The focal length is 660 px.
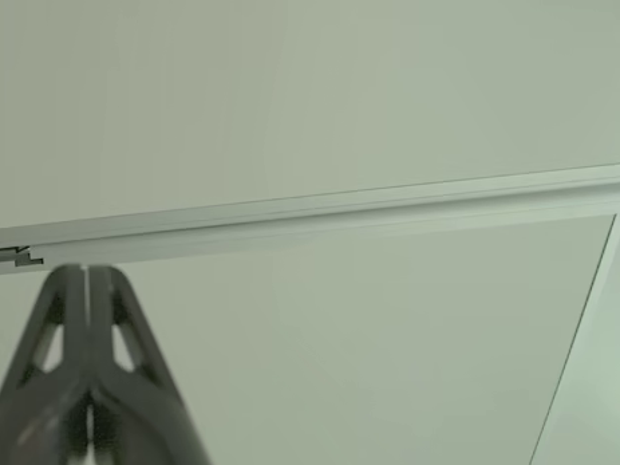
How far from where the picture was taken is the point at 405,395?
1.102 meters

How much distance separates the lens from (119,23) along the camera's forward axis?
631 millimetres

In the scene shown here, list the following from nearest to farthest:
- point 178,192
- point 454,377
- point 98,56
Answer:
point 98,56 → point 178,192 → point 454,377

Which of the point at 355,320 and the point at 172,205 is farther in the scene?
the point at 355,320

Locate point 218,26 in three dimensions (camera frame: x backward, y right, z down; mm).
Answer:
(-670, -89, -209)

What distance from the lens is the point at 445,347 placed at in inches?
42.20

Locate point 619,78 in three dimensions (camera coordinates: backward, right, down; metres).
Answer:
(-0.881, 0.340, -0.176)

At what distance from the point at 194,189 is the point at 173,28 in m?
0.190

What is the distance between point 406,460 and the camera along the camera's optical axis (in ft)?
3.918

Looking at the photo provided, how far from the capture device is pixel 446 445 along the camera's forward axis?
1.208 m

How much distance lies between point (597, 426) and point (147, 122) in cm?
100.5

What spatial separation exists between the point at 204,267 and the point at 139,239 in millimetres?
97

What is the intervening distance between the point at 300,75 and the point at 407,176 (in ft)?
0.655

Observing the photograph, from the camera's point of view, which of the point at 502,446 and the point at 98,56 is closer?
the point at 98,56

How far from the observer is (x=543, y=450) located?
1312mm

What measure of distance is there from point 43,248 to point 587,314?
811 mm

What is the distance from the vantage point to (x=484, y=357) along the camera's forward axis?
3.651 feet

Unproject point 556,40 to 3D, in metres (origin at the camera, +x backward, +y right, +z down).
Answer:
(-0.822, 0.257, -0.209)

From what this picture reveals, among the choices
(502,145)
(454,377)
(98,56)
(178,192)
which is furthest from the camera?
(454,377)

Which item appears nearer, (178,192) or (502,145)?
(178,192)

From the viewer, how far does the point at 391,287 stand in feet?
3.165

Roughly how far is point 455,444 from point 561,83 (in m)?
0.636

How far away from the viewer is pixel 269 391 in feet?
3.252
